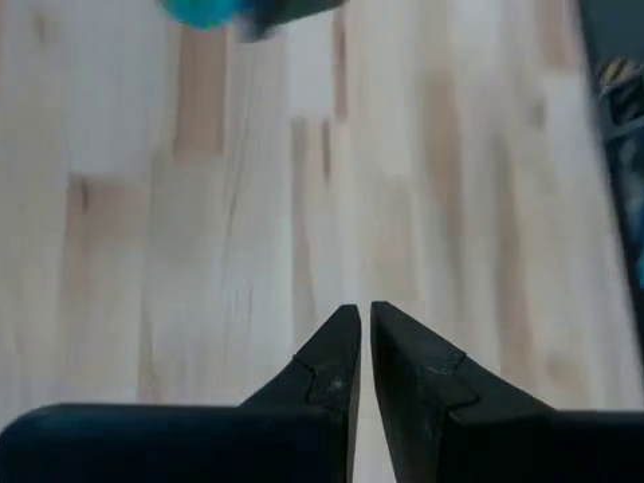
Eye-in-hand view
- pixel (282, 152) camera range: 28.4 cm
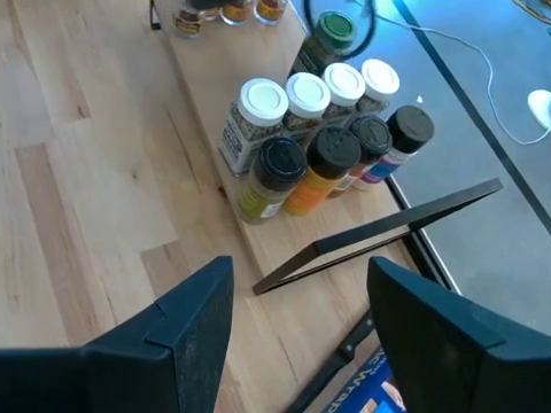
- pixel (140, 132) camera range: 45.2 cm
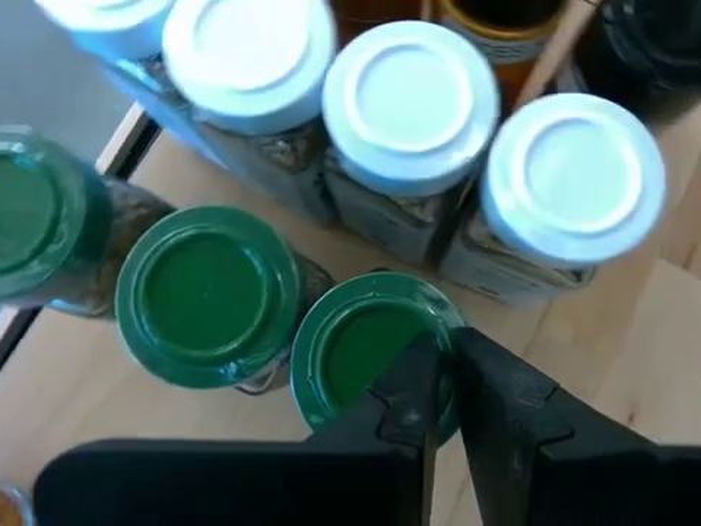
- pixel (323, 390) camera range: 10.6 cm
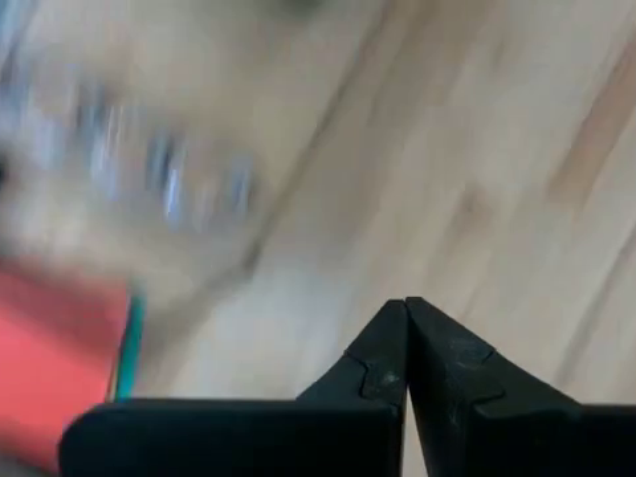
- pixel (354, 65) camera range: 27.6 cm
